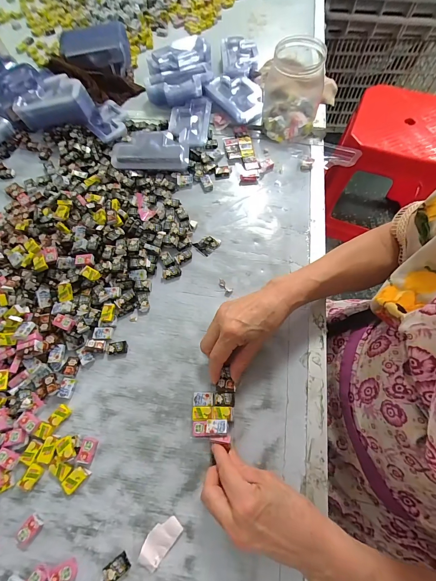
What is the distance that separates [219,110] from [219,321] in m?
0.453

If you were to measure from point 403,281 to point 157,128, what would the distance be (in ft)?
1.667

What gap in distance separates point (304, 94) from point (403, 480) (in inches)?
26.40

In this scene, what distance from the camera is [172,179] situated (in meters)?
0.504

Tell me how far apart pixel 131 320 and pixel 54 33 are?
837 millimetres

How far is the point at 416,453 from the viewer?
269 millimetres

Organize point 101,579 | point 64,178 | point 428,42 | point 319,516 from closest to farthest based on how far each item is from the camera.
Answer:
point 319,516
point 101,579
point 64,178
point 428,42

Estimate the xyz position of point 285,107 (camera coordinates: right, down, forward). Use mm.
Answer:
(130, -352, 532)

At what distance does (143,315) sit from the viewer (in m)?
0.422

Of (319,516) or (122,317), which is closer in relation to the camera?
(319,516)

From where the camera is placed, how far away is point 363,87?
1.264m

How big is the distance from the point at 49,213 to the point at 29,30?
656 mm

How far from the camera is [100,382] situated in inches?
15.21

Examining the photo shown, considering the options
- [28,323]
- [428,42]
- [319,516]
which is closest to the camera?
[319,516]

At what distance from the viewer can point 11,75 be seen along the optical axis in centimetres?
51.9

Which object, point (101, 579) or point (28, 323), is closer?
point (101, 579)

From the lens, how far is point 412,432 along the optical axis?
27.2cm

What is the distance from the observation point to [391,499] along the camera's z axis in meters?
0.305

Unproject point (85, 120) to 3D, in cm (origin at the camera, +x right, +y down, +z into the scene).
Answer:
(-26.0, -33.5, 54.4)

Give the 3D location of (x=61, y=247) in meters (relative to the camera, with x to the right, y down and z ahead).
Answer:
(-0.250, -0.069, 0.442)

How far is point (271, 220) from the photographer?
475 millimetres

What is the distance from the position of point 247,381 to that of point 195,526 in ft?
0.558
